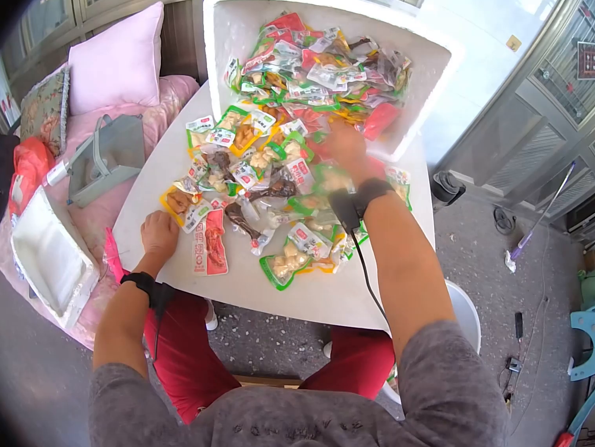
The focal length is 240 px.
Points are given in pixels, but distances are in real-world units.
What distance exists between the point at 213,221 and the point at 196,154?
0.17 m

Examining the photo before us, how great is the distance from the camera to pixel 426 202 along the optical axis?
588 mm

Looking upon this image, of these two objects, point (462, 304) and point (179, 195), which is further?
point (462, 304)

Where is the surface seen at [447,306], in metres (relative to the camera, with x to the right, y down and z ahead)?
(0.162, 0.090, 0.214)

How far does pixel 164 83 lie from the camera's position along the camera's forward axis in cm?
72.9

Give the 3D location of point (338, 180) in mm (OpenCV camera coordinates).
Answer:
(89, -94, 517)

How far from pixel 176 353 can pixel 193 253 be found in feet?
0.69

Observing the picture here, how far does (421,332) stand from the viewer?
0.649 feet

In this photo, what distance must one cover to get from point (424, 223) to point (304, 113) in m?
0.42

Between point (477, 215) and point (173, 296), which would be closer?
point (173, 296)

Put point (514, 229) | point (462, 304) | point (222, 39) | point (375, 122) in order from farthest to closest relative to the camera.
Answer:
point (514, 229), point (462, 304), point (375, 122), point (222, 39)

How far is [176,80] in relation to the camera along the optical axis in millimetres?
743

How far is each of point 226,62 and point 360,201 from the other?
0.47 metres

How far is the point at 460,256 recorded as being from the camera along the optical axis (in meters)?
1.05

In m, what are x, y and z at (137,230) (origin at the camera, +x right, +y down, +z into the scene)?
(-0.360, 0.013, 0.453)

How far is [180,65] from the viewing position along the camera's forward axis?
77.3 centimetres

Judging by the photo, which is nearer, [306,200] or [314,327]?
[306,200]

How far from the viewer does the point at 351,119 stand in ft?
1.97

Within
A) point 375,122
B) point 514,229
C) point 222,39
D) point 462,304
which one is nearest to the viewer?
point 222,39

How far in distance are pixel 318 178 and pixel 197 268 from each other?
323mm

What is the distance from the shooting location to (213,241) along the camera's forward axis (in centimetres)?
47.2

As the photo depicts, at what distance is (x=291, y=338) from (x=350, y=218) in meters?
0.65

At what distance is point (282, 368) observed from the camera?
2.552ft
